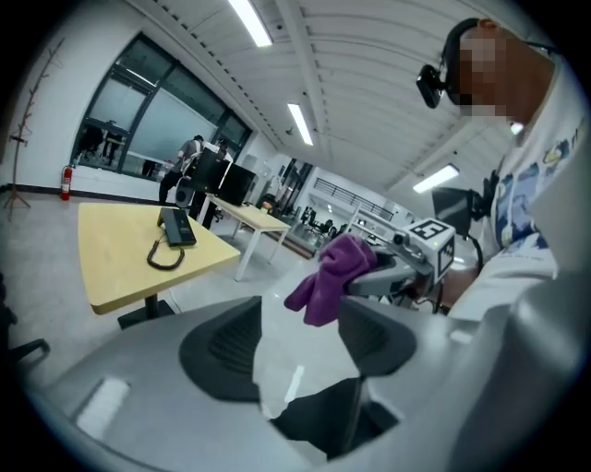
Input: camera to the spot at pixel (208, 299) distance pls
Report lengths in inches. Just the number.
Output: 39.9
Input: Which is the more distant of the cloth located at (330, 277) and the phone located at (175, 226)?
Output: phone
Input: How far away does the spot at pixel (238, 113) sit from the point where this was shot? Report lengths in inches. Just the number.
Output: 100.4
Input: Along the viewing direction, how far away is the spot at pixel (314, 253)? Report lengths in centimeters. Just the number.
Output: 382.0
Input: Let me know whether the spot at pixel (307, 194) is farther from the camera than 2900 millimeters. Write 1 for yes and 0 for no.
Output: 1
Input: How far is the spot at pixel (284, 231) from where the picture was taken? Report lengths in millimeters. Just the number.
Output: 2122
